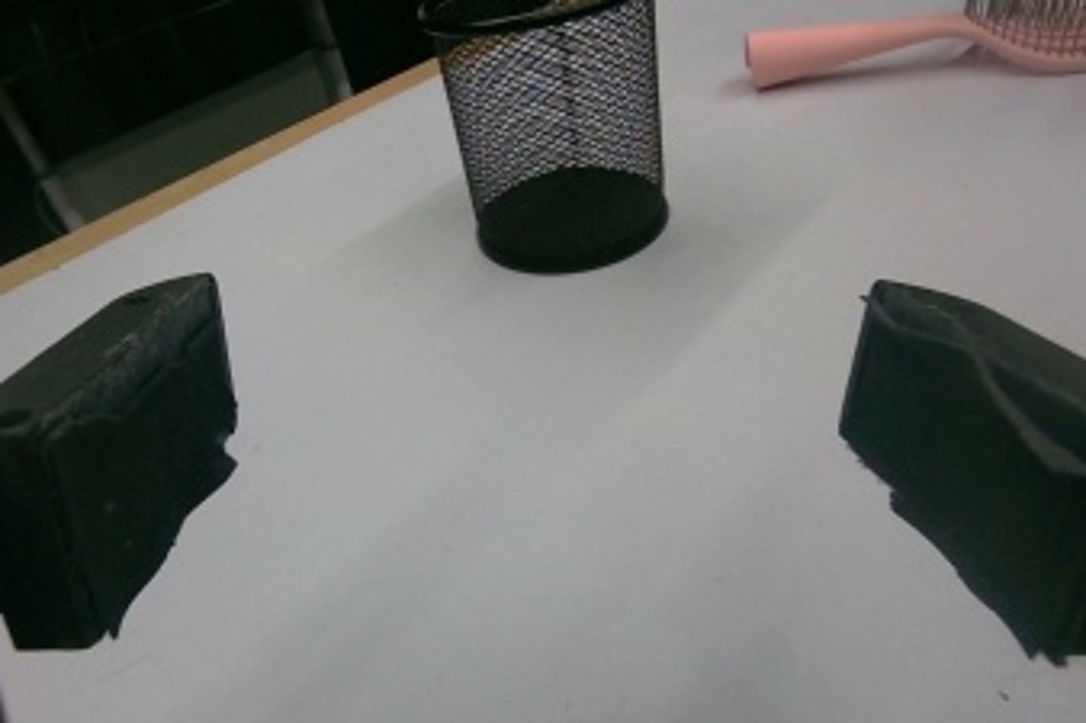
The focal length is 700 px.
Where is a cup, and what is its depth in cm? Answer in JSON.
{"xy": [563, 110], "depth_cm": 25.3}
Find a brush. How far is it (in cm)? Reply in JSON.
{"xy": [930, 33], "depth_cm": 36.2}
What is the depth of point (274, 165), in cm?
44.1
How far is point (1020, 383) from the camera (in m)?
0.067
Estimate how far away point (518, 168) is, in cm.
26.9
